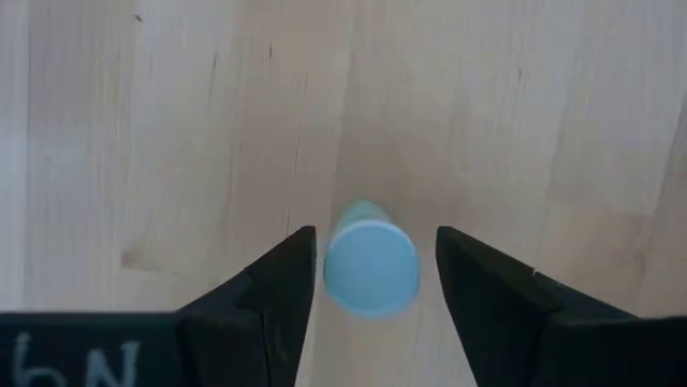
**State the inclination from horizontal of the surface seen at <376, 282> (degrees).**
1°.

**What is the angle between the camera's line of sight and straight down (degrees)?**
6°.

